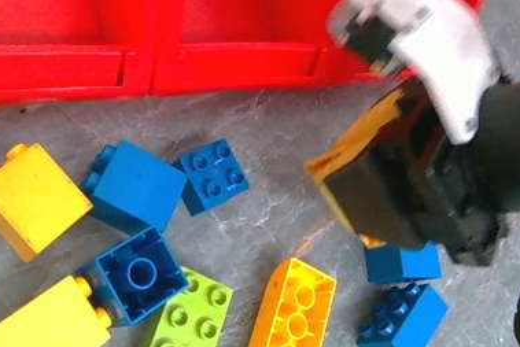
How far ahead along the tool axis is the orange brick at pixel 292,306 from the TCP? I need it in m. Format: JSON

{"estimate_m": 0.143}

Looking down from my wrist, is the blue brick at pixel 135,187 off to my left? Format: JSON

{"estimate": true}

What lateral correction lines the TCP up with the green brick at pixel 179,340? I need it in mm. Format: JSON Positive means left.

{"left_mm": 32}

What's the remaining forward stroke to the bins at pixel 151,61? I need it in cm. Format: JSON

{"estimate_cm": 18.4}

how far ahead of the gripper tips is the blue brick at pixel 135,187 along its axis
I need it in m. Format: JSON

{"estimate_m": 0.145}

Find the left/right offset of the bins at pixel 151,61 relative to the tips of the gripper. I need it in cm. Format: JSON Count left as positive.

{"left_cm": 4.9}

